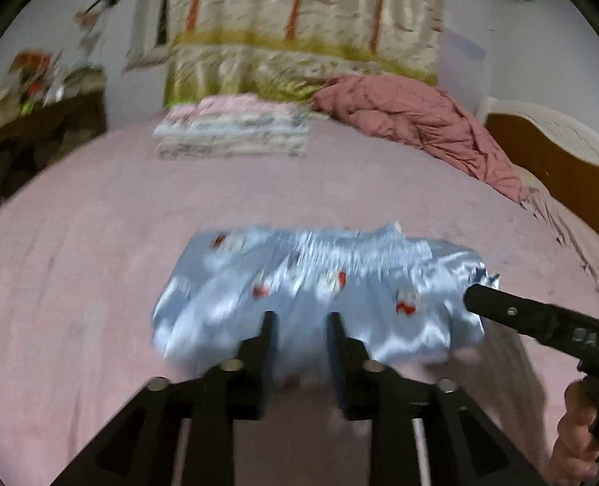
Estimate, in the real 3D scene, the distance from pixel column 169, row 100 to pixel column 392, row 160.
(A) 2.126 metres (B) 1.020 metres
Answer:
B
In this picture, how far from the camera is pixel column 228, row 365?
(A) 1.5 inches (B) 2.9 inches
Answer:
B
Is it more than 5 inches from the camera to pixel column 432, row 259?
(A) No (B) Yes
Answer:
B
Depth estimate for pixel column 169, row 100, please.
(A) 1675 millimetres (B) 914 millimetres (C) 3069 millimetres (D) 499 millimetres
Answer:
B
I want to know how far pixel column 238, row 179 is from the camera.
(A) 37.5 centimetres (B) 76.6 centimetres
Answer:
A
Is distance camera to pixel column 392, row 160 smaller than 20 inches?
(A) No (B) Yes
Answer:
A
